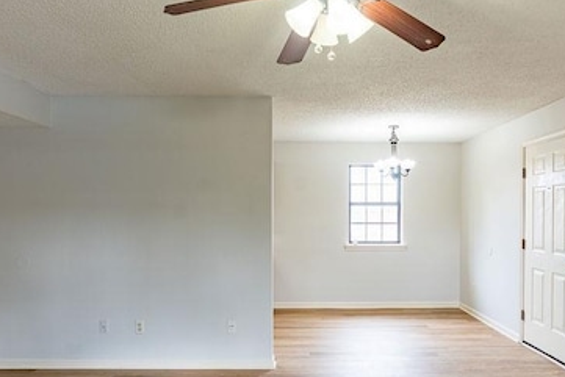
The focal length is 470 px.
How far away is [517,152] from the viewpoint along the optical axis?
4.98 metres

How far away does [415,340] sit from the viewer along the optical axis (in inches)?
194

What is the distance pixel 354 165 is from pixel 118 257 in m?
3.71

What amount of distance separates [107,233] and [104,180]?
472 millimetres

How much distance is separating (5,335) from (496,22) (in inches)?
179

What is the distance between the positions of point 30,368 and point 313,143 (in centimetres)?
437

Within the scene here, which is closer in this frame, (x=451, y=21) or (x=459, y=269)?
(x=451, y=21)

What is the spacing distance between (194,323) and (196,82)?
2.05 m

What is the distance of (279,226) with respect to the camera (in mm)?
6771

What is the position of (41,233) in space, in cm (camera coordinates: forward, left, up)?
(428, 211, -41)

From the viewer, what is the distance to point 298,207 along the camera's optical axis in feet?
22.3

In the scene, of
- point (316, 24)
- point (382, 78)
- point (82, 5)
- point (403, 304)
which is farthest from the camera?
point (403, 304)

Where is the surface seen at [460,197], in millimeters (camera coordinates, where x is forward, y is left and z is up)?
(6696, -2605, -147)

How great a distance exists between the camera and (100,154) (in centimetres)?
432

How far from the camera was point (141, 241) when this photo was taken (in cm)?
423

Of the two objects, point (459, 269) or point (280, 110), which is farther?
point (459, 269)

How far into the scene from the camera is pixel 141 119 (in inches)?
170

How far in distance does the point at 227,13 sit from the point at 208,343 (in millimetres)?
2817

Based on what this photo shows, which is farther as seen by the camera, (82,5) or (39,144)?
(39,144)

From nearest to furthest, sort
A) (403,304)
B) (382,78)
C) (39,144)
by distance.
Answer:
(382,78) < (39,144) < (403,304)

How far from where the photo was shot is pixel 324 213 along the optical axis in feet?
22.2

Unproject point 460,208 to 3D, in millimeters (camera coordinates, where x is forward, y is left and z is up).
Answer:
(6682, -2603, -305)

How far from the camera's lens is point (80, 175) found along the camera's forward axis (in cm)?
431
